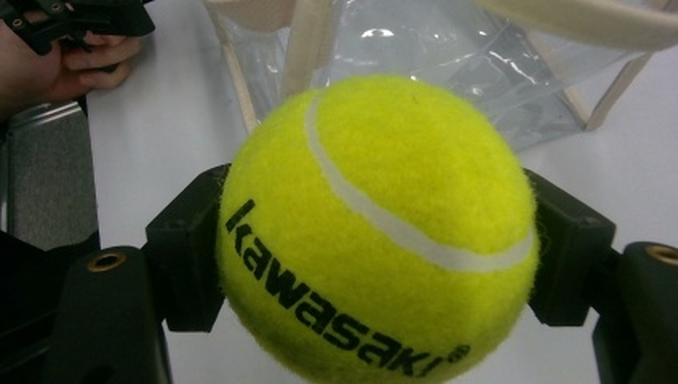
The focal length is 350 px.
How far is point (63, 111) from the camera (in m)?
1.171
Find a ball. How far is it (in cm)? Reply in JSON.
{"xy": [376, 232], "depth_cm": 5.5}
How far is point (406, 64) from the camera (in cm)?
30.3
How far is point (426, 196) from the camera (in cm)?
5.6
